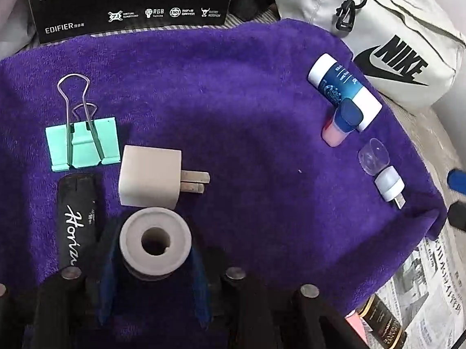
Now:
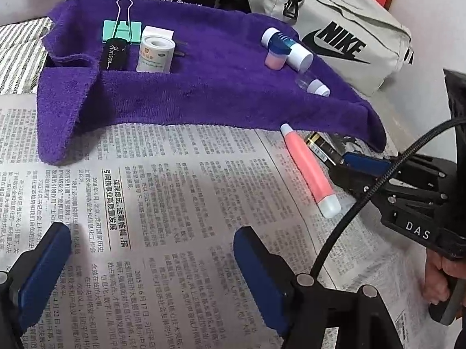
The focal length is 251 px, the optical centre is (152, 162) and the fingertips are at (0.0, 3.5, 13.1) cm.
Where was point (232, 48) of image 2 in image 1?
[272, 111]
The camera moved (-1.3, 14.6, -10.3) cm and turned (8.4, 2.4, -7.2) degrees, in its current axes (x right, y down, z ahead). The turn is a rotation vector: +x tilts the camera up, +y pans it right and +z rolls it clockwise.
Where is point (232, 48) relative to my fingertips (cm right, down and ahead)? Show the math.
Match in image 1: (272, 111)
Lens distortion: too large to triangulate
Estimated depth ~ 28.8 cm
Right of the camera ~ 10.3 cm
Down from the camera ~ -14.8 cm
From the fingertips = (right, down, depth) - fingertips = (10.3, -14.8, 28.8) - (0.0, 3.5, 13.1) = (10.3, -18.3, 15.7) cm
Between the fingers? no
